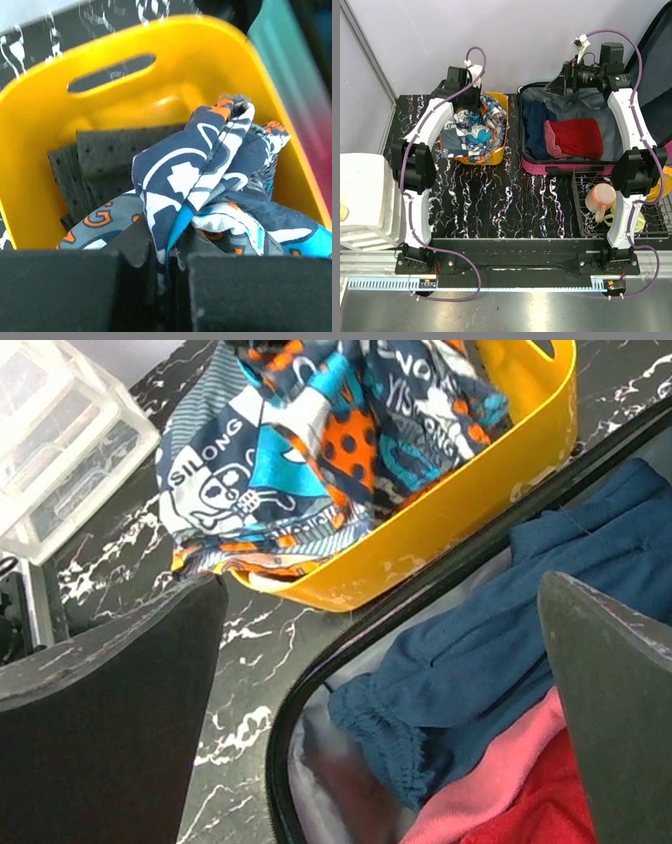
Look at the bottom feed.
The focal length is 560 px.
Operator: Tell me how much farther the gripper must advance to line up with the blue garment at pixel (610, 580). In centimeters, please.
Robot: That'd be 8.7 cm.
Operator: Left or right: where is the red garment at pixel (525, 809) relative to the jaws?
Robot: Going by the photo, right.
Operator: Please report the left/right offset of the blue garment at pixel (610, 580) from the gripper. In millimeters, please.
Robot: My estimate is 125 mm right.
